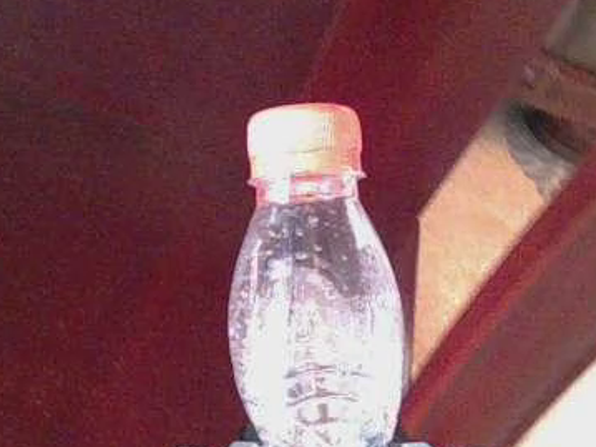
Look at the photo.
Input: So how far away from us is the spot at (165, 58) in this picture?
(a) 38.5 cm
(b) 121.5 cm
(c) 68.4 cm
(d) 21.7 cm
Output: (c)
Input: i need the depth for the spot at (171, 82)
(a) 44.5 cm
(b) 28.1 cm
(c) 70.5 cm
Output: (c)
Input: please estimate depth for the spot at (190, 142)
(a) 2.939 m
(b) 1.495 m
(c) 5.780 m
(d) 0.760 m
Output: (d)
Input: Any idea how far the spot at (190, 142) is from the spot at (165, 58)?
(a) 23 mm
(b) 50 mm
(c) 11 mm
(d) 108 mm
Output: (d)
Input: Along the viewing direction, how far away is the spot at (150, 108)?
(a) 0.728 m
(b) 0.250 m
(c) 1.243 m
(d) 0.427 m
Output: (a)
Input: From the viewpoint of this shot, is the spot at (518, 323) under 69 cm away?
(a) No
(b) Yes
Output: (b)
